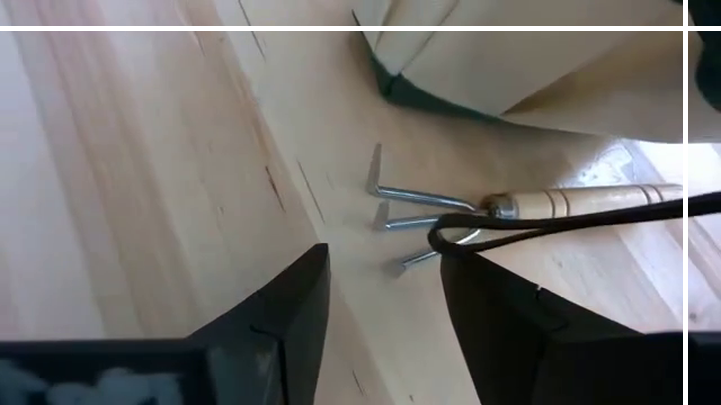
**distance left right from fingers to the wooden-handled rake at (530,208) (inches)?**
Best guess: 2.3 inches to the right.

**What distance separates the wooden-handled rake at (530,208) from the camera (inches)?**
It's 5.8 inches away.

